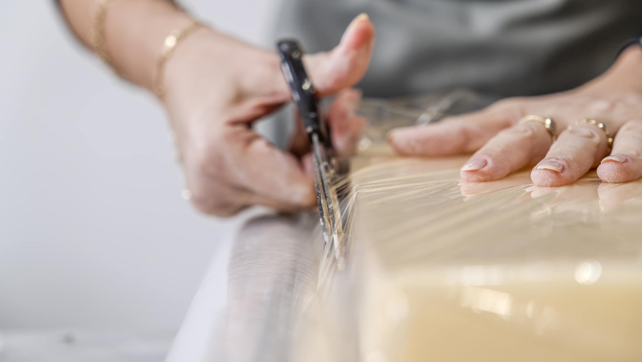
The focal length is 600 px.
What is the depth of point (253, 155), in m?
0.389
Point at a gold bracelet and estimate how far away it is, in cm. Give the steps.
Position in the image: (169, 52)
Endpoints: (154, 92), (195, 21)
Span in pixels = √((195 - 154)² + (92 - 21)²) = 82 px
True span ≈ 6.2 cm
Depth = focal length × true span / span in pixels = 600 × 6.2 / 82 = 45.4 cm
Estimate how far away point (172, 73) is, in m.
0.443
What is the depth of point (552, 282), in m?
0.209
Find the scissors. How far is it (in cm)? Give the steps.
Position in the image: (315, 139)
Endpoints: (290, 39), (338, 257)
Span in pixels = √((338 - 290)² + (257 - 39)²) = 223 px
True span ≈ 13.9 cm
Depth = focal length × true span / span in pixels = 600 × 13.9 / 223 = 37.4 cm
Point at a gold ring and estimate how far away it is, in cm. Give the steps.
Position in the image: (599, 126)
Endpoints: (580, 119), (612, 139)
Span in pixels = √((612 - 580)² + (139 - 119)²) = 38 px
True span ≈ 2.1 cm
Depth = focal length × true span / span in pixels = 600 × 2.1 / 38 = 33.2 cm
